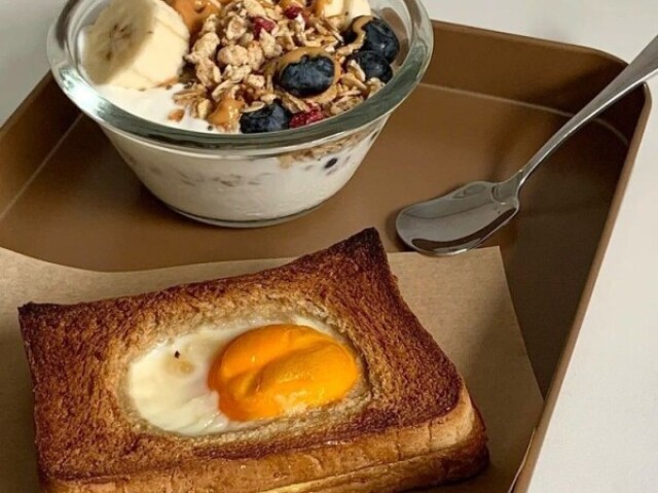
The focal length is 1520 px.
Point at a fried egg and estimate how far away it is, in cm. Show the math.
Pixel: (240, 376)
Endpoints: (129, 392), (355, 357)
Size in the image = √((355 - 129)² + (392 - 357)²) = 229 px
Real size ≈ 6.3 cm
Distance = focal length · real size / size in the image = 1520 · 6.3 / 229 = 41.8 cm
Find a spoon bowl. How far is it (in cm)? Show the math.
Pixel: (455, 219)
Endpoints: (400, 236), (518, 201)
Size in the image = √((518 - 400)² + (236 - 201)²) = 123 px
Real size ≈ 4.0 cm
Distance = focal length · real size / size in the image = 1520 · 4.0 / 123 = 49.4 cm
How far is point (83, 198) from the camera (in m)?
0.51
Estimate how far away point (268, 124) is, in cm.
46.1
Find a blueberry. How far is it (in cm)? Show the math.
Pixel: (307, 75)
Endpoints: (278, 83), (334, 68)
Size in the image = √((334 - 278)² + (83 - 68)²) = 58 px
Real size ≈ 1.8 cm
Distance = focal length · real size / size in the image = 1520 · 1.8 / 58 = 47.2 cm
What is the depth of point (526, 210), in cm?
50.4
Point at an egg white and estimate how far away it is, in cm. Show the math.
Pixel: (186, 379)
Endpoints: (137, 412), (305, 317)
Size in the image = √((305 - 137)² + (412 - 317)²) = 193 px
Real size ≈ 5.3 cm
Distance = focal length · real size / size in the image = 1520 · 5.3 / 193 = 41.7 cm
